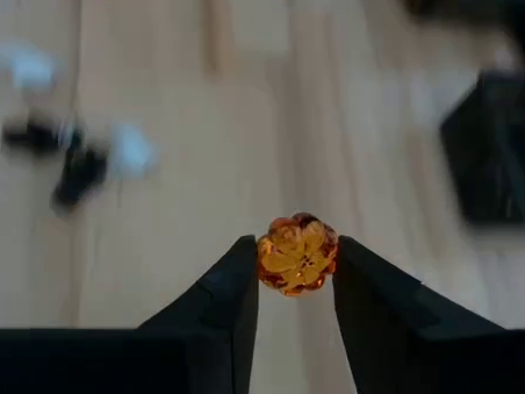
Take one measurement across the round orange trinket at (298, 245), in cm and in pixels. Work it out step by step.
Real size ≈ 2.2 cm
Edge pixels: (298, 214), (298, 295)
Size in pixels = 295 − 214 = 81 px
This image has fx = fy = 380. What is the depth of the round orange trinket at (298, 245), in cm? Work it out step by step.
Distance from the camera = focal length × real size ÷ size in pixels = 380 × 2.2 ÷ 81 = 10.3 cm
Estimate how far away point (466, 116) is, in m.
0.264
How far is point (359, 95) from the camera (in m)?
0.271
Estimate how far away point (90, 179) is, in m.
0.182
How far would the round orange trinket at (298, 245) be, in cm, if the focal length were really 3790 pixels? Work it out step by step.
Distance from the camera = focal length × real size ÷ size in pixels = 3790 × 2.2 ÷ 81 = 102.9 cm
